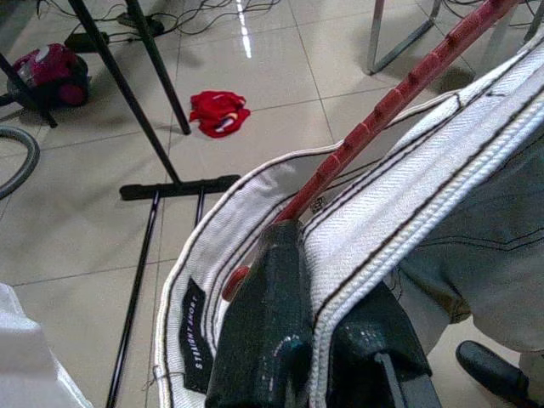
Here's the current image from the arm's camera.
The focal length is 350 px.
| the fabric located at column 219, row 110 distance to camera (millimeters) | 1084 |
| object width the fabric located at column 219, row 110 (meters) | 0.194 |
